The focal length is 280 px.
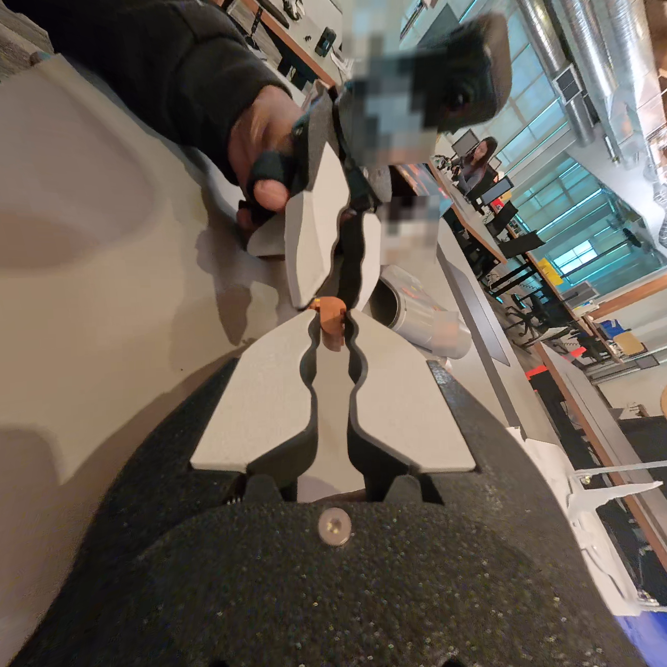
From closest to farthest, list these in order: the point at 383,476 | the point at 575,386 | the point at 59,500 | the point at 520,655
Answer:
the point at 520,655 → the point at 383,476 → the point at 59,500 → the point at 575,386

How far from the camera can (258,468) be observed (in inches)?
2.50

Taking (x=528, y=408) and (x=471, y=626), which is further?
(x=528, y=408)

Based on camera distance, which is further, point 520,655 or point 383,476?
point 383,476

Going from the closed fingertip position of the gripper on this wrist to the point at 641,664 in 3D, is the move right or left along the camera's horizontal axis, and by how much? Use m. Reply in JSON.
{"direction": "right", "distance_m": 0.044}

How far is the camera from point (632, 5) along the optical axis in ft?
10.356

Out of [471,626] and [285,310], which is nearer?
[471,626]

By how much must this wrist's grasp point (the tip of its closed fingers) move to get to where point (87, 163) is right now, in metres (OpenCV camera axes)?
(-0.162, -0.102, 0.040)

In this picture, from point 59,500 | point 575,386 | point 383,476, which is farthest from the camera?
point 575,386

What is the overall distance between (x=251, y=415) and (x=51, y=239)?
16.3 centimetres

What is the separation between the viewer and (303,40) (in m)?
1.438

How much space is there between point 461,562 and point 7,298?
191 millimetres

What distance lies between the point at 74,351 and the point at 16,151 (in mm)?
131

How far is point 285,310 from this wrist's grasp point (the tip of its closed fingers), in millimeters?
96

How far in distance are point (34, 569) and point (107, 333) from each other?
0.094 metres

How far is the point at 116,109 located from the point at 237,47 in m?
0.109

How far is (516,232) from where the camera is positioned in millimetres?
4628

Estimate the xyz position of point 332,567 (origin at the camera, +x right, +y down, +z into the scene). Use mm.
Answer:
(0, 37, 45)

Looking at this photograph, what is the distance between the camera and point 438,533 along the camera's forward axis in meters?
0.049

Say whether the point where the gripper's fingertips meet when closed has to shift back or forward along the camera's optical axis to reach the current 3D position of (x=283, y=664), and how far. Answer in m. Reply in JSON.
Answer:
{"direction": "back", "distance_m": 0.108}

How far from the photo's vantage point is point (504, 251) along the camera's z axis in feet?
9.203

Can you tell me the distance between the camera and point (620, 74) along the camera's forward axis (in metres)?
3.796

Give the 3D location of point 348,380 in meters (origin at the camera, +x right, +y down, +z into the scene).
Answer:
(0.013, 0.040, 0.236)

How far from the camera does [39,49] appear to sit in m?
1.195

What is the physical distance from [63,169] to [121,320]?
0.358 ft

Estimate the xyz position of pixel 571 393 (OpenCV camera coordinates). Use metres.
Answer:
(1.183, 0.296, 1.388)

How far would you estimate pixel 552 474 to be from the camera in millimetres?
391
